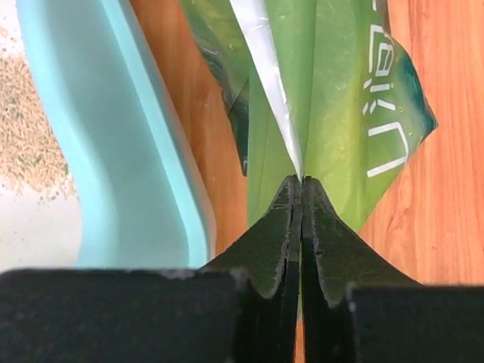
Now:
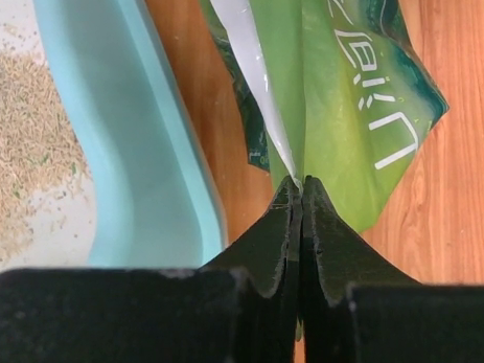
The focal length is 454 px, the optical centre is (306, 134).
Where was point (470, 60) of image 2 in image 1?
[459, 65]
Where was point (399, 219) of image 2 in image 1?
[386, 222]
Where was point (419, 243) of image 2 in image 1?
[405, 246]
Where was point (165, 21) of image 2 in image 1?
[155, 23]
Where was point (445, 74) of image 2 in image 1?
[433, 79]
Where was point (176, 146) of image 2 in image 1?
[162, 155]
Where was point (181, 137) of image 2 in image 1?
[168, 146]
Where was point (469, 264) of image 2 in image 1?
[454, 267]
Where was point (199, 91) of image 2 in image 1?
[189, 94]
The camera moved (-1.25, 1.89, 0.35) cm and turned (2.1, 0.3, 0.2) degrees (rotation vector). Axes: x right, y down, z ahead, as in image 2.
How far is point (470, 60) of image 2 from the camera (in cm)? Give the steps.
Match in image 1: (459, 65)
Lens distortion: small
Without the rotation = (459, 65) rotated by (-2.1, -0.3, -0.2) degrees = (455, 82)
Parallax in y = 82 − 60 = 22 px
Pixels from centre = 82 − 134 = -52 px
Depth = (focal length × move down − pixels from centre × move ahead) ÷ parallax = (454 × 1.89 − (-52) × 0.35) ÷ 22 = (858.06 − (-18.2)) ÷ 22 = 876.26 ÷ 22 = 39.8 cm
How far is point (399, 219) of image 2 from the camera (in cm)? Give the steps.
Match in image 1: (386, 222)
Lens distortion: small
Without the rotation = (386, 222) rotated by (-2.1, -0.3, -0.2) degrees = (385, 239)
Parallax in y = 239 − 219 = 20 px
Pixels from centre = 239 − 134 = 105 px
Depth = (focal length × move down − pixels from centre × move ahead) ÷ parallax = (454 × 1.89 − 105 × 0.35) ÷ 20 = (858.06 − 36.75) ÷ 20 = 821.31 ÷ 20 = 41.1 cm
